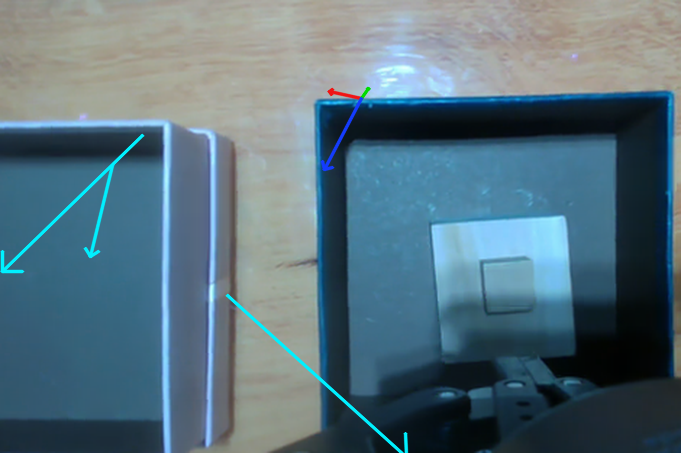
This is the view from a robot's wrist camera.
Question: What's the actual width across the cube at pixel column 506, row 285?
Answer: 2.1 cm

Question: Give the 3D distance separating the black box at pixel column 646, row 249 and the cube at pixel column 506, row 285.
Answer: 7.1 cm

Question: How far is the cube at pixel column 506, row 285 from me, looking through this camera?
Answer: 27.6 cm

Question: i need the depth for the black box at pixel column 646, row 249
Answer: 29.6 cm

